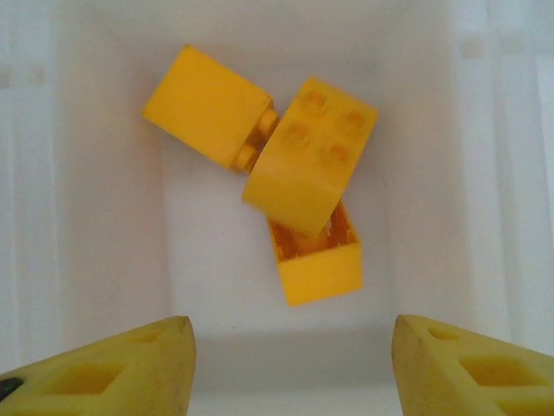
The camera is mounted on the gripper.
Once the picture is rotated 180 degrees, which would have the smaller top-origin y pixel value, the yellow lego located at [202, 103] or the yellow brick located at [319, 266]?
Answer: The yellow brick
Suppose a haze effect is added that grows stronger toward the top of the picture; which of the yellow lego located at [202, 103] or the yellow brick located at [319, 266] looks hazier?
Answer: The yellow lego
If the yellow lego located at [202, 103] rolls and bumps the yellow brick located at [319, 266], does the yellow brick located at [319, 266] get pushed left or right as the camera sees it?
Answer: Right
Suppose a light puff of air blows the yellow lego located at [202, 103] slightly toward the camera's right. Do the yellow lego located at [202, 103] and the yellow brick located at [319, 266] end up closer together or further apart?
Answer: Closer together
